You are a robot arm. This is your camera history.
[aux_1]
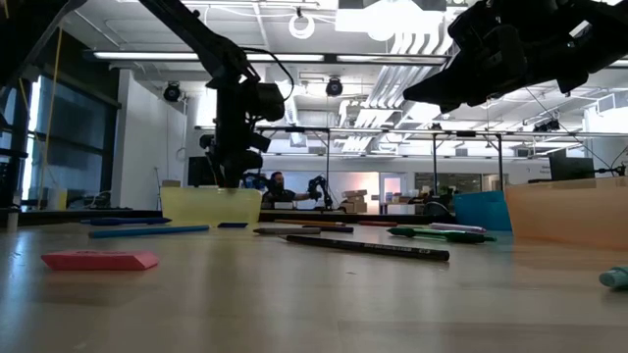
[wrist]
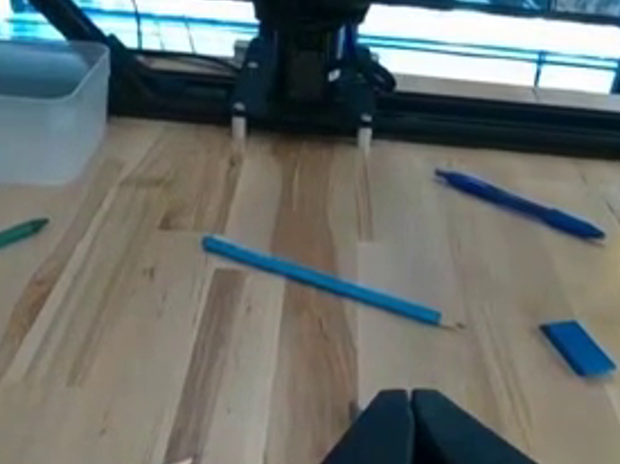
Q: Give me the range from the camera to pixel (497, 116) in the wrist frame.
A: ~67.6 cm
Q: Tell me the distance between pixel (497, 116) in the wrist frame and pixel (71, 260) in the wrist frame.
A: ~40.7 cm
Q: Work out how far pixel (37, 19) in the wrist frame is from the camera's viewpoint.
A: ~66.8 cm
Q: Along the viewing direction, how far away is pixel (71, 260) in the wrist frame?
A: ~45.7 cm
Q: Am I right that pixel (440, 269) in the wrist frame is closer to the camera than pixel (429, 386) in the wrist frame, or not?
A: No
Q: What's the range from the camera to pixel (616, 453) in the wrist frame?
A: ~34.4 cm
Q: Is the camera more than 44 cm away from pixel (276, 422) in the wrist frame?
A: No
